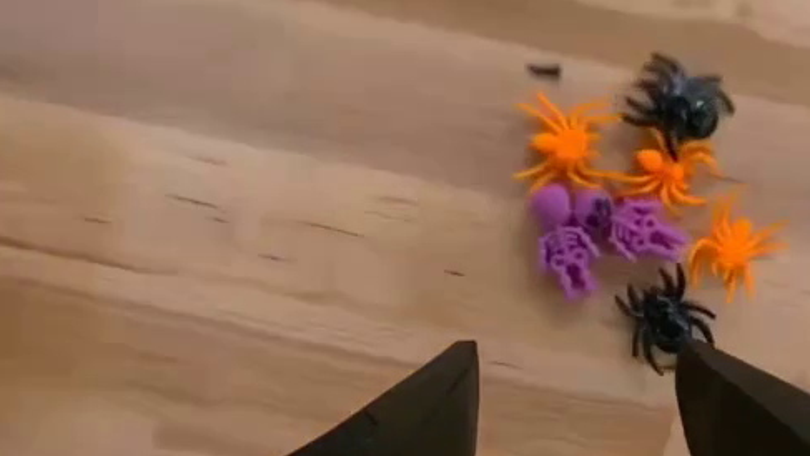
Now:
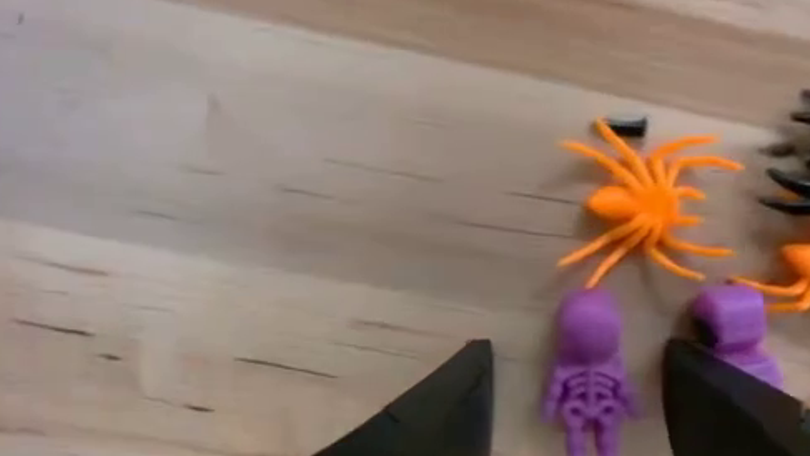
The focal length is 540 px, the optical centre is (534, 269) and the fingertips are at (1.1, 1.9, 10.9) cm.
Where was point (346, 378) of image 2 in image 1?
[374, 238]
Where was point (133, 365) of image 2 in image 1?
[233, 226]
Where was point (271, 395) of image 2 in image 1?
[324, 250]
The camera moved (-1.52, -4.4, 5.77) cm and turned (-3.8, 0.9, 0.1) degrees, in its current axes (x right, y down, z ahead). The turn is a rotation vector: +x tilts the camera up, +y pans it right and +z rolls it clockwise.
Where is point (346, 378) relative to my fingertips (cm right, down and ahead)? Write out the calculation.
In image 1: (374, 238)
Lens distortion: small
With the camera's turn undone = (374, 238) rotated by (3.8, -0.9, -0.1) degrees = (364, 202)
Disparity in y = 202 - 378 = -176 px
Pixels from centre = 202 - 269 = -67 px
Depth = (focal length * move down - pixels from centre * move ahead) / disparity = (540 * (-4.4) - (-67) * 5.77) / (-176) = (-2376 - (-386.59)) / (-176) = -1989.41 / (-176) = 11.3 cm
Right of the camera = (x - centre x) * depth / focal length = (346 - 534) * 11.3 / 540 = -3.9 cm
Down from the camera = (y - centre y) * depth / focal length = (378 - 269) * 11.3 / 540 = 2.3 cm
From the fingertips = (right, down, depth) - fingertips = (-3.9, 2.3, 11.3) - (1.1, 1.9, 10.9) = (-5.0, 0.4, 0.4) cm
Is that point where the fingertips would close? maybe
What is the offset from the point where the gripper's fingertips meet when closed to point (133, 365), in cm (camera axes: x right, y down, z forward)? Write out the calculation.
In image 1: (233, 226)
Lens distortion: small
With the camera's turn undone = (233, 226) rotated by (3.8, -0.9, -0.1) degrees = (219, 190)
Disparity in y = 190 - 365 = -175 px
Pixels from centre = 190 - 269 = -79 px
Depth = (focal length * move down - pixels from centre * move ahead) / disparity = (540 * (-4.4) - (-79) * 5.77) / (-175) = (-2376 - (-455.83)) / (-175) = -1920.17 / (-175) = 11.0 cm
Right of the camera = (x - centre x) * depth / focal length = (133 - 534) * 11.0 / 540 = -8.2 cm
Down from the camera = (y - centre y) * depth / focal length = (365 - 269) * 11.0 / 540 = 2.0 cm
From the fingertips = (right, down, depth) - fingertips = (-8.2, 2.0, 11.0) - (1.1, 1.9, 10.9) = (-9.3, 0.1, 0.1) cm
Is that point where the fingertips would close? no
